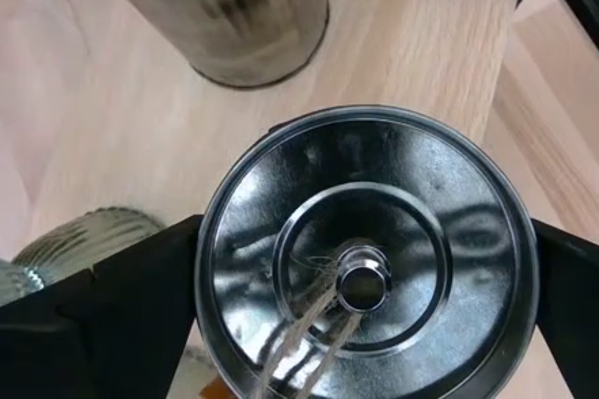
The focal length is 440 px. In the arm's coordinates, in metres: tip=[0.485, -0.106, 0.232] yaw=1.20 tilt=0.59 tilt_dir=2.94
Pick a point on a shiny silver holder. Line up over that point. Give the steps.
Shiny silver holder: at (364, 255)
Where the gripper would land: (359, 235)
Offset right in the picture ≈ 0.002 m
Offset up in the picture ≈ -0.006 m
Picture right, in the arm's axes = (cos(yaw), sin(yaw)) = (cos(1.20), sin(1.20)) = (0.362, 0.932)
Picture up, in the arm's axes = (-sin(yaw), cos(yaw)) = (-0.932, 0.362)
Move = offset right × picture right + offset up × picture up = 0.002 × (0.362, 0.932) + (-0.006) × (-0.932, 0.362) = (0.006, 0.000) m
Goal = tip + move = (0.485, -0.106) + (0.006, 0.000) = (0.491, -0.106) m
Length of the move = √(0.006² + 0.000²) = 0.006 m
Lined up before moving (within 0.02 m)? 0.006 < 0.02, so yes
